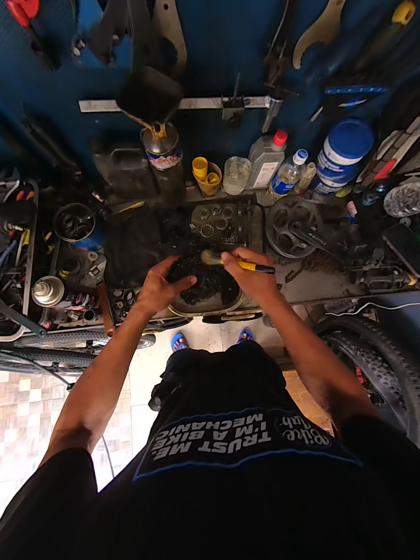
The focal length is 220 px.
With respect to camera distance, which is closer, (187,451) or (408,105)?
(187,451)

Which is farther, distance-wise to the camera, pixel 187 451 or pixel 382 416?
pixel 382 416

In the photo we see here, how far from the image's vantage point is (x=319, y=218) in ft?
2.080

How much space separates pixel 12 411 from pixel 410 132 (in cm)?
213.6

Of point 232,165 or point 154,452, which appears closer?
point 154,452

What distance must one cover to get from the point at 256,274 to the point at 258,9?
0.415m

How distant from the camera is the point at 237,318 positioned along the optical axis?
2.996 ft

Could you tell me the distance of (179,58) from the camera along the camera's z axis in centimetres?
36.7

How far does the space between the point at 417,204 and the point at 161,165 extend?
26.15 inches

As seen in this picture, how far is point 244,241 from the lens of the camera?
2.081ft

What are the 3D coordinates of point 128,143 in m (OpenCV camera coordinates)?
(-0.182, -0.305, 0.481)

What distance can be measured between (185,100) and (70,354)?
1176mm

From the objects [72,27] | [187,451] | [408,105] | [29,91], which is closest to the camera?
[187,451]

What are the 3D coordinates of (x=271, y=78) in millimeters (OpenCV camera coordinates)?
(113, -371, 396)

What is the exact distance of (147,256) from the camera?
0.620 metres

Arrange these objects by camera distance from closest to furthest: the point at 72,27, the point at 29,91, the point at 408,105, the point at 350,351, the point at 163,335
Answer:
the point at 72,27, the point at 29,91, the point at 408,105, the point at 350,351, the point at 163,335

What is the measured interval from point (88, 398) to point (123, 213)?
0.481 m

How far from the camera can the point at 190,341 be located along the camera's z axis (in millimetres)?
1405

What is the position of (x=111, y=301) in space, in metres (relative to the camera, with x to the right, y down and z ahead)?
(-0.268, 0.059, 0.584)

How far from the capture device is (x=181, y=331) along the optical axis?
55.42 inches

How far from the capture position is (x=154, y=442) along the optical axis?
261 millimetres

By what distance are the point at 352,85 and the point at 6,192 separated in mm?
772

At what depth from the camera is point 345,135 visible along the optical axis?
0.510 metres
